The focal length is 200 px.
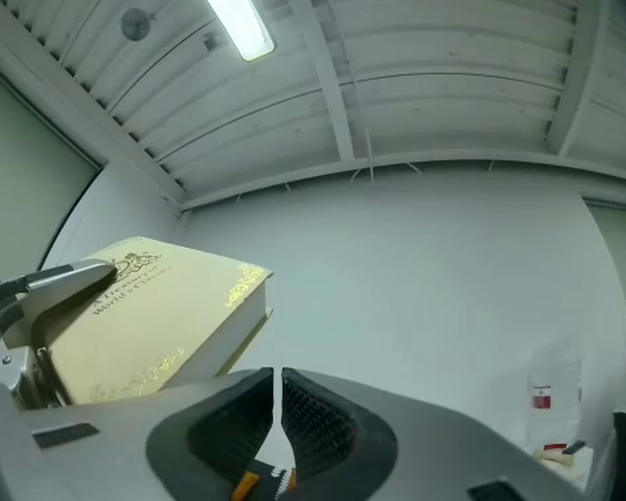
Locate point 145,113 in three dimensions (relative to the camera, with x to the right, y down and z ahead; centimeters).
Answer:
(-142.6, -127.4, 122.7)

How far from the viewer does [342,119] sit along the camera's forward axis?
130.2cm

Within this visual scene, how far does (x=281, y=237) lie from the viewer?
154.9 centimetres

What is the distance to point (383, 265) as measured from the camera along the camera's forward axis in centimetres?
122.6

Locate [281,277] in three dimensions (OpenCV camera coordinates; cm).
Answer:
(-21.5, 18.9, 136.8)

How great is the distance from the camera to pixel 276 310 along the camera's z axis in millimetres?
1252

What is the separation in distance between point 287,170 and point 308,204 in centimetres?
36.7

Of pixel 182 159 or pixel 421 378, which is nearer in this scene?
pixel 421 378

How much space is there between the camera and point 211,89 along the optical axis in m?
1.181

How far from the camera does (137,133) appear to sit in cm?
137.3

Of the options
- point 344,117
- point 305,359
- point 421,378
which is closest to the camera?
point 421,378

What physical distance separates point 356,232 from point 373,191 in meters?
0.403

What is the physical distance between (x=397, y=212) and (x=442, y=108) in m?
0.872

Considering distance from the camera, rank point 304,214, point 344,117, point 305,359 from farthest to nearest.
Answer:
1. point 304,214
2. point 344,117
3. point 305,359

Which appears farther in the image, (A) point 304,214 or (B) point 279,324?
(A) point 304,214

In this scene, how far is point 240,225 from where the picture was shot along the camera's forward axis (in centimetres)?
175.3

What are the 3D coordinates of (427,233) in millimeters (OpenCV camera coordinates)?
(748, -114, 1251)

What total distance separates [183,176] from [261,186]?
3.262 feet

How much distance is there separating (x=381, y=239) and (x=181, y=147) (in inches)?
77.58

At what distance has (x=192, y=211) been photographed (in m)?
2.138

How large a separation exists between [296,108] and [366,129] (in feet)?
1.788

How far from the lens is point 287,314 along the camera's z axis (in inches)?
48.00

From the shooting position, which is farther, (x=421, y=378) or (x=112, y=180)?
(x=112, y=180)
